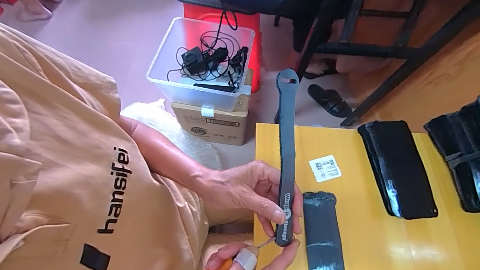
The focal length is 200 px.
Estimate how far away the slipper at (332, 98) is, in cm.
110.8
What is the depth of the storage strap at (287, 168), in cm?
22.9
